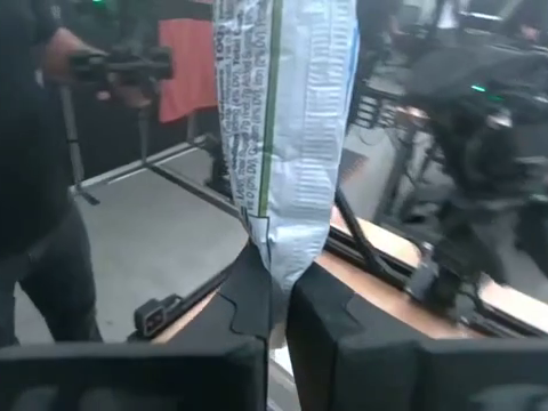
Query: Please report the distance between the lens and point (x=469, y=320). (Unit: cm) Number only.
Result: 77.2
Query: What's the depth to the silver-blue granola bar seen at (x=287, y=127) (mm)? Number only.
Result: 81
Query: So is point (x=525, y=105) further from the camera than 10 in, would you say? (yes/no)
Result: yes
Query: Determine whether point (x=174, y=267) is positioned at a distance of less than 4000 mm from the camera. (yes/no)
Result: yes
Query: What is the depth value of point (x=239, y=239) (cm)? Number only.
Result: 236.8
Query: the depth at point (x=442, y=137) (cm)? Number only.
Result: 41.4
